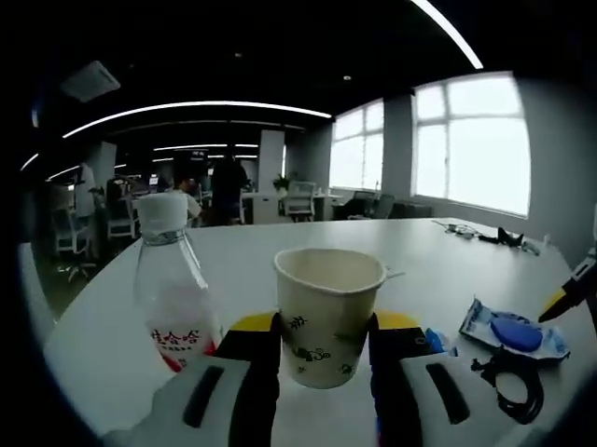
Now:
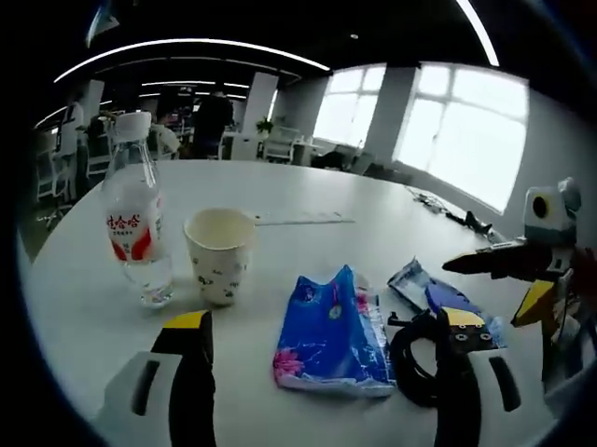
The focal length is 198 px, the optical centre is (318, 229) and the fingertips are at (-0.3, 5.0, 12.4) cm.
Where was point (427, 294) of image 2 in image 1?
[494, 329]
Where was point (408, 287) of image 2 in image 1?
[476, 329]
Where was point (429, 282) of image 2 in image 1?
[492, 317]
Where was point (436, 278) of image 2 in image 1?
[496, 311]
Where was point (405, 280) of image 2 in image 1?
[473, 323]
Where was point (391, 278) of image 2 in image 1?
[461, 326]
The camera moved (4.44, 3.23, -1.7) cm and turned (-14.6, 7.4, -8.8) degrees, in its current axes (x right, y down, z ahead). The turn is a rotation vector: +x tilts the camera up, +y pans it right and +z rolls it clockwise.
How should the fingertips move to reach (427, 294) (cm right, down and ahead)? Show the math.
Same point in image 1: (494, 329)
Lens distortion: too large to triangulate
Depth by eye ~ 25.3 cm
Right of the camera ~ 16.4 cm
Down from the camera ~ 9.7 cm
From the fingertips = (right, down, depth) - fingertips = (16.4, 9.7, 25.3) - (-0.3, 5.0, 12.4) = (16.7, 4.7, 12.9) cm
Would the fingertips close on that exact spot? no
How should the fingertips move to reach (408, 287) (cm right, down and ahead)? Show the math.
Same point in image 1: (476, 329)
Lens distortion: too large to triangulate
Depth by eye ~ 25.9 cm
Right of the camera ~ 13.1 cm
Down from the camera ~ 8.4 cm
From the fingertips = (right, down, depth) - fingertips = (13.1, 8.4, 25.9) - (-0.3, 5.0, 12.4) = (13.4, 3.4, 13.5) cm
Would the fingertips close on that exact spot? no
